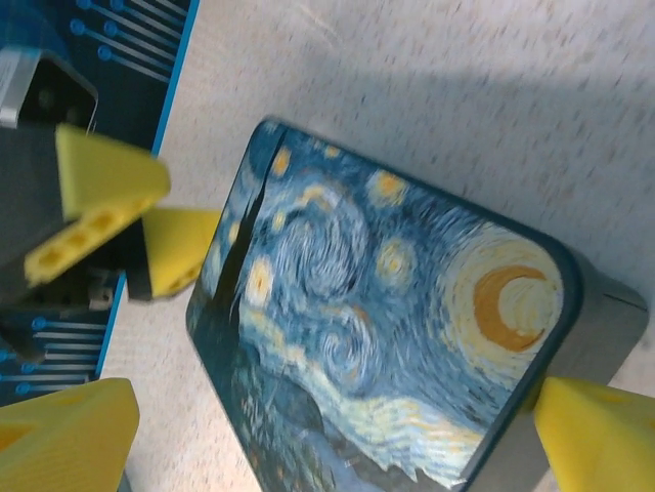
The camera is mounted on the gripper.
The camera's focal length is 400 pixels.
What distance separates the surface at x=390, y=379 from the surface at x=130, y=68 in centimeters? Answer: They're about 68.2 cm apart.
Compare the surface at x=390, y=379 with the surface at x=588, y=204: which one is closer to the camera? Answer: The surface at x=390, y=379.
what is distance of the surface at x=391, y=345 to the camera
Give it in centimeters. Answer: Around 11.7 cm.
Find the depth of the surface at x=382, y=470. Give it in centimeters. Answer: Around 11.2 cm.
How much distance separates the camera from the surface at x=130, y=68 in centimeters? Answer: That's 62.0 cm.
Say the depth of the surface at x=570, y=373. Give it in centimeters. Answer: The camera is 10.1 cm from the surface at x=570, y=373.
